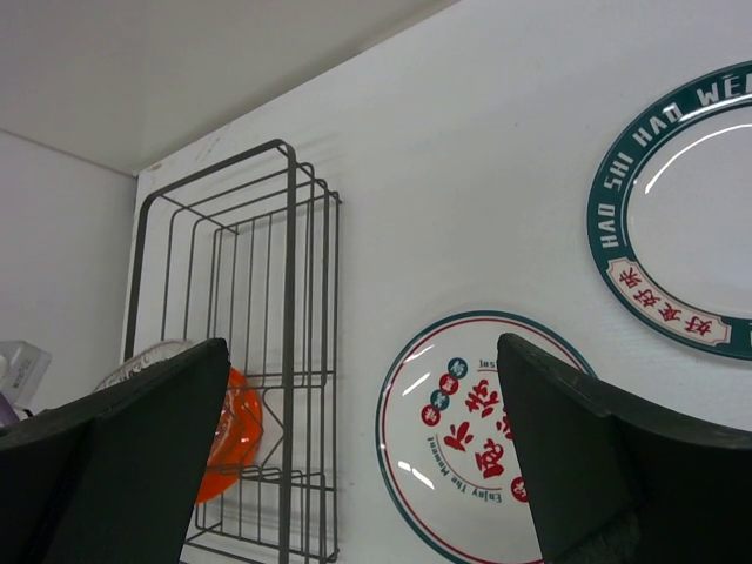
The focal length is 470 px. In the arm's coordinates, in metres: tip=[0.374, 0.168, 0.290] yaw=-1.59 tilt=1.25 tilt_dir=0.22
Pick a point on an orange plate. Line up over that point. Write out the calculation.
Orange plate: pixel (239, 434)
Spot straight below the gripper: (565, 391)
Gap right in the image: about -0.337 m
Gap up in the image: about -0.030 m
Image right, in the arm's axes = (cos(yaw), sin(yaw)) = (cos(-1.59), sin(-1.59)) = (-0.019, -1.000)
Image up, in the arm's axes = (-sin(yaw), cos(yaw)) = (1.000, -0.019)
Move = gap right * image right + gap up * image up = -0.337 * (-0.019, -1.000) + (-0.030) * (1.000, -0.019) = (-0.024, 0.338) m
Goal = tip + move = (0.374, 0.168) + (-0.024, 0.338) = (0.350, 0.506) m
Length of the move = sqrt((-0.024)^2 + 0.338^2) = 0.339 m
Already lined up (within 0.02 m)? 0.339 >= 0.02, so no
